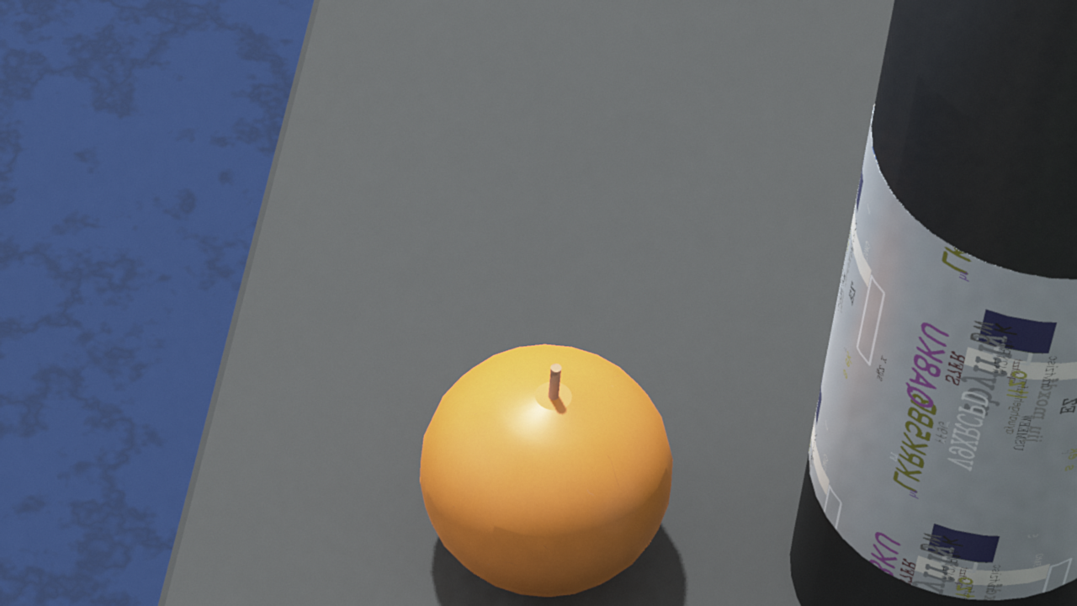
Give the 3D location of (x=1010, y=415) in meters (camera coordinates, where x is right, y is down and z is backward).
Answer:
(0.101, 0.024, -0.703)

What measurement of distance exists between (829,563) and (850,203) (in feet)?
0.478

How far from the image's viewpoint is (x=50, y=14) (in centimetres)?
180.0

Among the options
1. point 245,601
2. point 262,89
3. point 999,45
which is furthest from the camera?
point 262,89

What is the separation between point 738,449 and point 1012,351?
0.152 meters

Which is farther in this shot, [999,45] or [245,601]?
[245,601]

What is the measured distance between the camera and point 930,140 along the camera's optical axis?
662 millimetres

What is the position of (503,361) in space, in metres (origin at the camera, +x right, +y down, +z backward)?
(-0.008, 0.014, -0.777)

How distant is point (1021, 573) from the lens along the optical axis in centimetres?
74.6

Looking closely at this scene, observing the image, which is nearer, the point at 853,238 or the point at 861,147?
the point at 853,238

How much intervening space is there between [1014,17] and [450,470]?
0.641 ft

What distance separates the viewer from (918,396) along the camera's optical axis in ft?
2.330

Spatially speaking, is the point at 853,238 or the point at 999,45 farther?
the point at 853,238

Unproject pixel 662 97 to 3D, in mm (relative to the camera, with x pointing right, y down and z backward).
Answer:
(34, -57, -911)

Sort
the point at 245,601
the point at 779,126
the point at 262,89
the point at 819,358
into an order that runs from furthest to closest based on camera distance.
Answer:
1. the point at 262,89
2. the point at 779,126
3. the point at 819,358
4. the point at 245,601

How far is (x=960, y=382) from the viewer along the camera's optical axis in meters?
0.700

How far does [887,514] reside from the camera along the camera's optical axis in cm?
74.2

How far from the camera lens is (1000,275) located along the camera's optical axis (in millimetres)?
673

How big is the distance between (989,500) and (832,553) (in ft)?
0.185

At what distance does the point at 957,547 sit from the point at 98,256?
100.2cm

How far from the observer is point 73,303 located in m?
1.663

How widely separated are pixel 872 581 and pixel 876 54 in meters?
0.214

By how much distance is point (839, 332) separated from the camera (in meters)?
0.734
